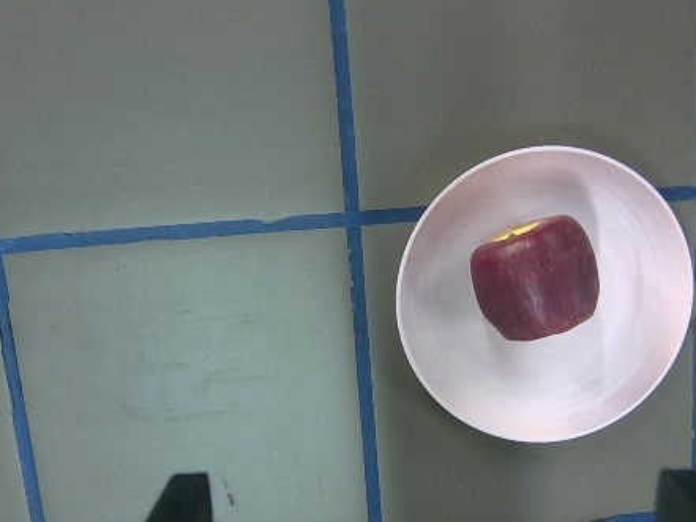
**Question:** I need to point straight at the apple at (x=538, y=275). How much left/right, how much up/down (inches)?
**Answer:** right 2.9 and up 0.1

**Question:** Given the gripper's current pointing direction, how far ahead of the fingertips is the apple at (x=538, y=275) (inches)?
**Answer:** 10.8

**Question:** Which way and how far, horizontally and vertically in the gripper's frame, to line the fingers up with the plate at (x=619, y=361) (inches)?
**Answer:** right 5.8 and down 2.8

